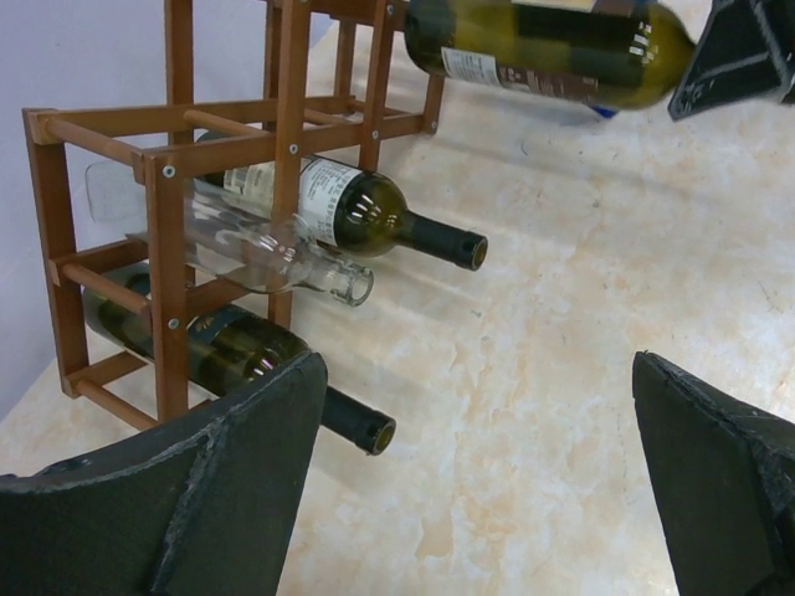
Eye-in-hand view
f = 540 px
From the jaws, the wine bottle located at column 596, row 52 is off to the right as seen in the photo.
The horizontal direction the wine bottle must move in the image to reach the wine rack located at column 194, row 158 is left.
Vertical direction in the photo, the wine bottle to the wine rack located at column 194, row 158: down.
